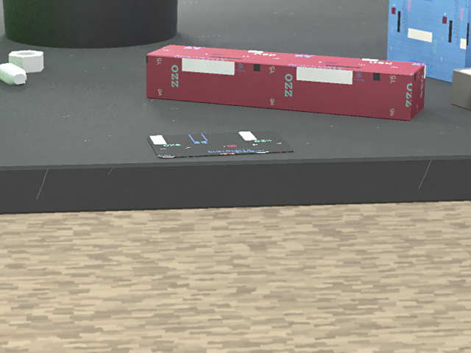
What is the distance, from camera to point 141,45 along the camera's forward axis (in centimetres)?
113.9

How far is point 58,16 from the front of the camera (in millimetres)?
1114

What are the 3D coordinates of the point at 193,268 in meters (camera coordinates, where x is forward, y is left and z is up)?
(3.187, 0.109, -0.235)

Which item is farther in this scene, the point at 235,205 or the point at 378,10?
the point at 378,10

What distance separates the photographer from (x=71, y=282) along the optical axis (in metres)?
3.084

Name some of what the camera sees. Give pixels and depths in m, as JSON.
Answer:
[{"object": "plug", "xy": [12, 74], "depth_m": 0.953}, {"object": "box", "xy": [287, 81], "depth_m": 0.878}]

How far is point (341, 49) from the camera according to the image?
1.125 meters

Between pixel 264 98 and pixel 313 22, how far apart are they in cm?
40.9

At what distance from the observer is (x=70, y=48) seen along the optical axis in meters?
1.121

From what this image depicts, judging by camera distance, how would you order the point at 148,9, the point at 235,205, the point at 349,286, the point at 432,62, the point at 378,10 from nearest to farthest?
the point at 235,205 < the point at 432,62 < the point at 148,9 < the point at 378,10 < the point at 349,286

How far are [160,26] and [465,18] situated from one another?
0.316 meters

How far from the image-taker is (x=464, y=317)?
2.880 meters

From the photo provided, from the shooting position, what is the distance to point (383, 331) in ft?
9.177

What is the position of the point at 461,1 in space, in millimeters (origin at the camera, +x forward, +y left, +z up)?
(959, -174, 136)

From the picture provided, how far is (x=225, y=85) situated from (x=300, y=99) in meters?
0.057

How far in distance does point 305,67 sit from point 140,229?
2648 mm

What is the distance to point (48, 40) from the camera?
1.124m

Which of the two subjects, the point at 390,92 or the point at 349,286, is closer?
the point at 390,92
